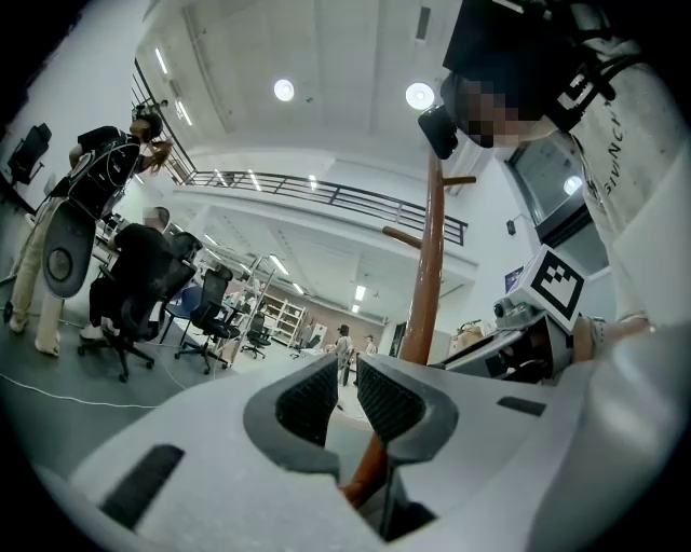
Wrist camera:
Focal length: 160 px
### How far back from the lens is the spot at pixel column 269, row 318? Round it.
492 cm

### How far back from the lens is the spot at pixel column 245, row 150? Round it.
351 cm

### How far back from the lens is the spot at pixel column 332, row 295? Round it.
506 cm

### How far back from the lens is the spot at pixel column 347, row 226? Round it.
259 cm

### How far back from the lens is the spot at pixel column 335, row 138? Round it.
318 cm

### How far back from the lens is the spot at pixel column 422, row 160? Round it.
304 cm

